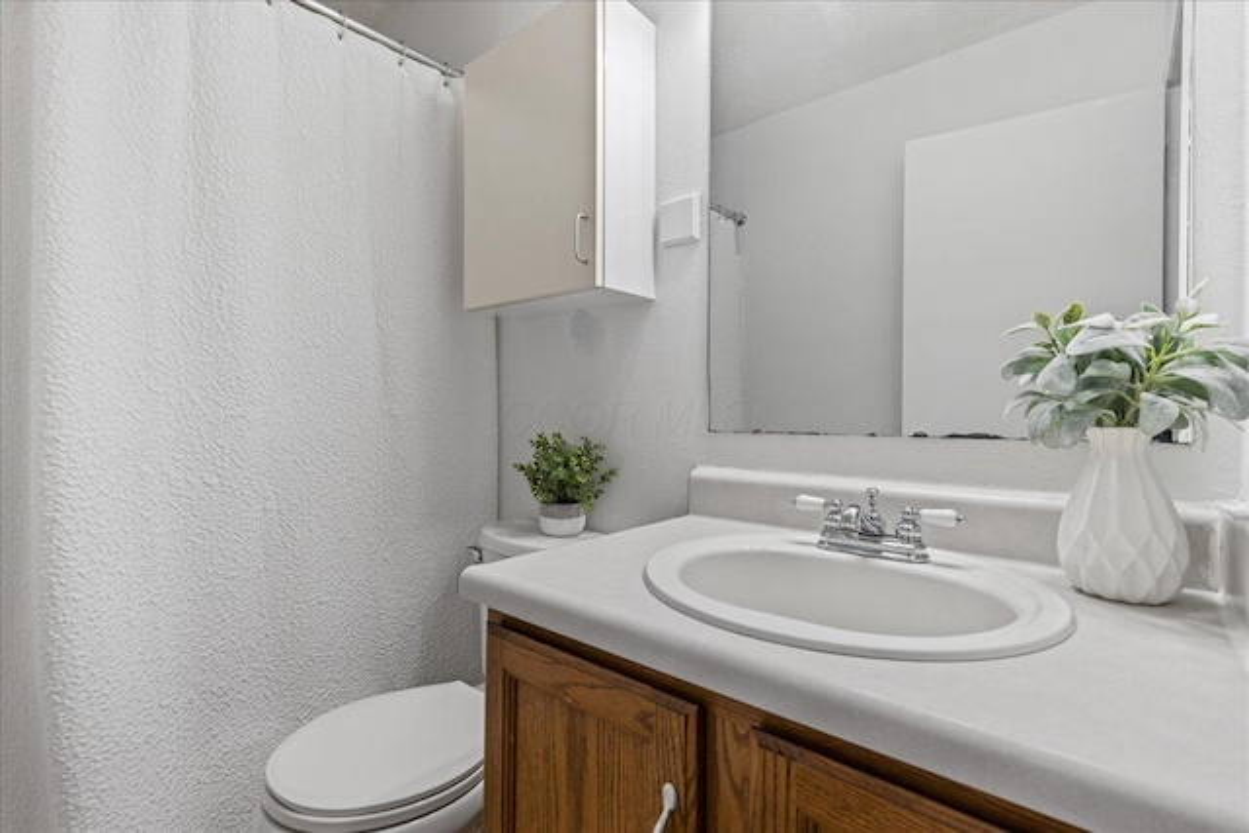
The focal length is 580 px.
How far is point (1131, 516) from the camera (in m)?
0.642
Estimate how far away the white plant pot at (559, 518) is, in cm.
130.9
